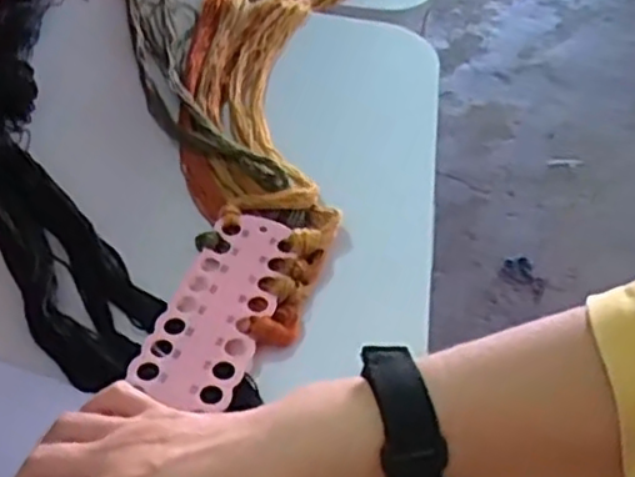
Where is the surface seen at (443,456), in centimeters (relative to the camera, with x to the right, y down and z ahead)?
(5.1, 9.0, 33.7)

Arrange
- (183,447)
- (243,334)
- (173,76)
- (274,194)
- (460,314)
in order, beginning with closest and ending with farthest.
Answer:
(183,447)
(243,334)
(274,194)
(173,76)
(460,314)

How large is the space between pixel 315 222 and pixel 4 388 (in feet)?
0.712

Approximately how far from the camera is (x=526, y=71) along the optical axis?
8.906 ft

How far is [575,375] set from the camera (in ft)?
1.119

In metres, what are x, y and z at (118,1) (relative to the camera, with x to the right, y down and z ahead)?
(-0.172, -0.204, 0.663)

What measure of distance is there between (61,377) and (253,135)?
0.226 m

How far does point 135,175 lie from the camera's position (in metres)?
0.625

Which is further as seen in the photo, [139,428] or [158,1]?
[158,1]

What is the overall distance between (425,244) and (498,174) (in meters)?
1.785

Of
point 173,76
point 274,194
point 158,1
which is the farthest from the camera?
point 158,1

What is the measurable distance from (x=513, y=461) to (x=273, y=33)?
1.440 ft

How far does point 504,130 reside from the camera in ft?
8.005

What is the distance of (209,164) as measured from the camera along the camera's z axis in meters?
0.527

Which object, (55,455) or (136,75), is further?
(136,75)

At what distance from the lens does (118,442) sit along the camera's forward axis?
13.42 inches

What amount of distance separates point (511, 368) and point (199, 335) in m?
0.170

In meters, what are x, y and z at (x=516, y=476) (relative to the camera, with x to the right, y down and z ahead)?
(0.085, 0.102, 0.352)

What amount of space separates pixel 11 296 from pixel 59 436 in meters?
0.120

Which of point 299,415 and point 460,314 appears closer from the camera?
point 299,415

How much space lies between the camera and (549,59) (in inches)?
109.22

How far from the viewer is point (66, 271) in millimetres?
460

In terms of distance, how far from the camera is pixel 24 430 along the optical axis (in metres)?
0.390
